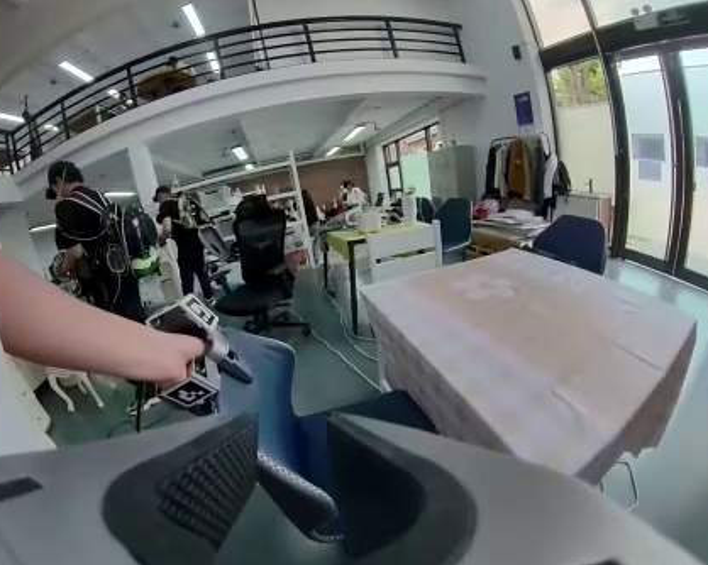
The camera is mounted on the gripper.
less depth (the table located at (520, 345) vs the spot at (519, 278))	The table located at (520, 345).
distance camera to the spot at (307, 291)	9.8 feet.
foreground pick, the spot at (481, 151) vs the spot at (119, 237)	The spot at (119, 237).
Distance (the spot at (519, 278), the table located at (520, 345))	1.2 feet.
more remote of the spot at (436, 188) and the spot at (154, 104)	The spot at (436, 188).
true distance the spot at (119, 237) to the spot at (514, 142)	14.6 feet.
